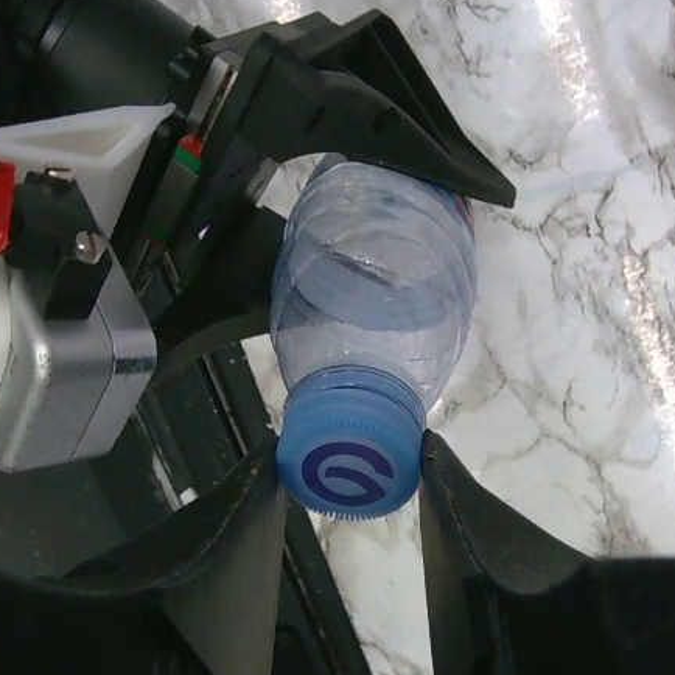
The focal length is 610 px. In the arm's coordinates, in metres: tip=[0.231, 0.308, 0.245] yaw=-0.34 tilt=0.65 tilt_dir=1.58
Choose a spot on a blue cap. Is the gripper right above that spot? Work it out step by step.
Blue cap: at (352, 433)
Where the gripper would land: (354, 447)
Error right in the image ≈ 0.005 m
Error up in the image ≈ 0.011 m
Image right, in the arm's axes = (cos(yaw), sin(yaw)) = (cos(-0.34), sin(-0.34)) = (0.943, -0.333)
Image up, in the arm's axes = (-sin(yaw), cos(yaw)) = (0.333, 0.943)
Move = error right × image right + error up × image up = 0.005 × (0.943, -0.333) + 0.011 × (0.333, 0.943) = (0.008, 0.009) m
New position = tip + move = (0.231, 0.308) + (0.008, 0.009) = (0.239, 0.317) m
Length of the move = √(0.008² + 0.009²) = 0.012 m
Lined up (within 0.02 m)? 0.012 < 0.02, so yes
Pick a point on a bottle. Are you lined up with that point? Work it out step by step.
Bottle: at (372, 290)
Where the gripper would land: (354, 447)
Error right in the image ≈ -0.001 m
Error up in the image ≈ 0.036 m
Image right, in the arm's axes = (cos(yaw), sin(yaw)) = (cos(-0.34), sin(-0.34)) = (0.943, -0.333)
Image up, in the arm's axes = (-sin(yaw), cos(yaw)) = (0.333, 0.943)
Move = error right × image right + error up × image up = -0.001 × (0.943, -0.333) + 0.036 × (0.333, 0.943) = (0.011, 0.034) m
New position = tip + move = (0.231, 0.308) + (0.011, 0.034) = (0.242, 0.342) m
Length of the move = √(0.011² + 0.034²) = 0.036 m
Lined up (within 0.02 m)? 0.036 ≥ 0.02, so no
